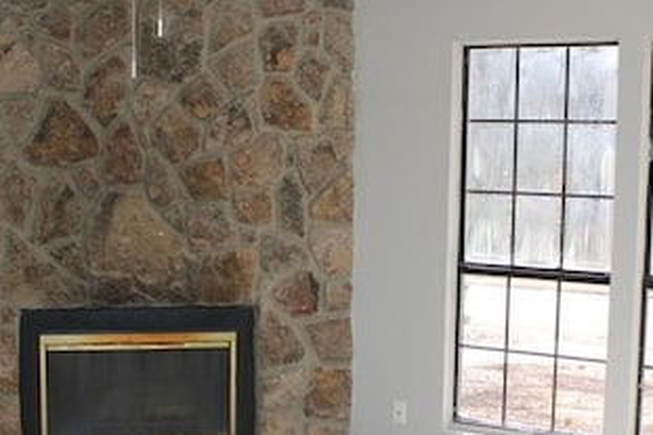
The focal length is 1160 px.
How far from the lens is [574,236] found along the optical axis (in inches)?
203

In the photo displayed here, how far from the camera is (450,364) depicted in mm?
5423

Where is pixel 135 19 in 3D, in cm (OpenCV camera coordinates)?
(-86, -89, 535)

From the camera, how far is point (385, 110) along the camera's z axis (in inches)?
215

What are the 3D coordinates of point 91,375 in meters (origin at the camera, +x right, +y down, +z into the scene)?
(-1.07, 0.72, 5.31)

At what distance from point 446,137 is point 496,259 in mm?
606

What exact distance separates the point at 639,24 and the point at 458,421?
199 cm

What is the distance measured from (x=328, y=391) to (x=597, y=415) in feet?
4.15

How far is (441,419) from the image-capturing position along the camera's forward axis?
542 centimetres

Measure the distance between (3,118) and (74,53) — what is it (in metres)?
0.44

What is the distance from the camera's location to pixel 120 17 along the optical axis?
538cm

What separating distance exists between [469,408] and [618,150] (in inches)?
56.0

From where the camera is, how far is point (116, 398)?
5331mm

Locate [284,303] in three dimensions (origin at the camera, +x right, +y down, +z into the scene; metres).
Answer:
(-0.20, 0.41, 5.50)

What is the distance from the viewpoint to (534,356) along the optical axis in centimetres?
532

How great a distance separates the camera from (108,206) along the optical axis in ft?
17.8

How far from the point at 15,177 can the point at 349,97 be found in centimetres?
157

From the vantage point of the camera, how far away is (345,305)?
555 centimetres
